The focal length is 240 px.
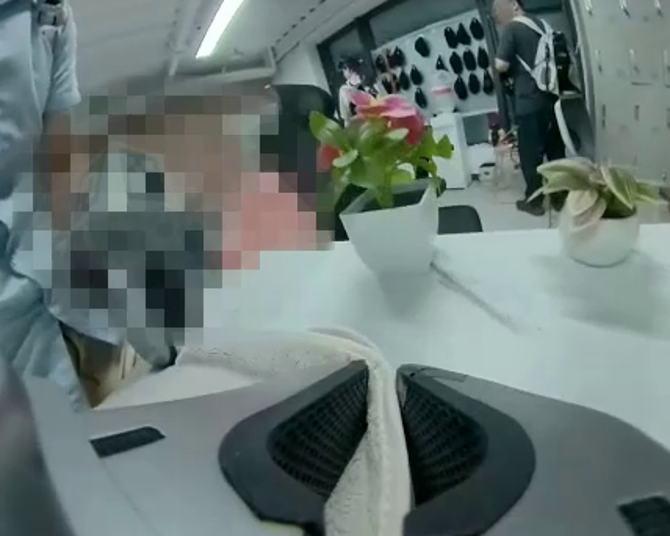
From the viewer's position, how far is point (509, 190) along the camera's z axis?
180.2cm

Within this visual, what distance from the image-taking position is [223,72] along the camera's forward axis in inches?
119.31

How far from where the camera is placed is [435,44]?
1984mm

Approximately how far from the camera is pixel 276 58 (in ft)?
10.801

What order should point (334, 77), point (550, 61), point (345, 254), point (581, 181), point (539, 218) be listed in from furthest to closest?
point (334, 77) > point (539, 218) > point (550, 61) > point (345, 254) > point (581, 181)

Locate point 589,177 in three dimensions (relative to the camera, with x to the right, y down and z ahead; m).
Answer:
(0.159, -0.056, 0.090)

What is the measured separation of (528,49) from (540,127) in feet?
1.706

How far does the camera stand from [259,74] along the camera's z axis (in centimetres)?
335.3

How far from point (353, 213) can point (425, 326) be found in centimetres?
9.8

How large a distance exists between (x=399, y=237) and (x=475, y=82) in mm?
3171

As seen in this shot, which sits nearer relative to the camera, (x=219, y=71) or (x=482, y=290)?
(x=482, y=290)

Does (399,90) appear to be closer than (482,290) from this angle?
No

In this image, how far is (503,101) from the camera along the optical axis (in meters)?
1.830

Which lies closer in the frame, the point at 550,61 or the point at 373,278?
the point at 373,278

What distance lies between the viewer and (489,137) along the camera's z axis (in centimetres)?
213.7

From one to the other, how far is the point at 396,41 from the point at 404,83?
596 millimetres

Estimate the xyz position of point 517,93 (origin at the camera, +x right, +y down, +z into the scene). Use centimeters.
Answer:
(113.9, -114.5, 100.9)

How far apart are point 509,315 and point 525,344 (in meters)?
0.023

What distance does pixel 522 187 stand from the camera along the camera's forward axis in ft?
5.719

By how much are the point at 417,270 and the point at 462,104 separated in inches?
125.12

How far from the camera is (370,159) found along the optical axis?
146 mm

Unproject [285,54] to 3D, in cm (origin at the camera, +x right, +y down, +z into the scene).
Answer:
(-100.7, -356.3, 318.3)

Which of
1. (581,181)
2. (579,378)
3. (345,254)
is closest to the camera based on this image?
(579,378)
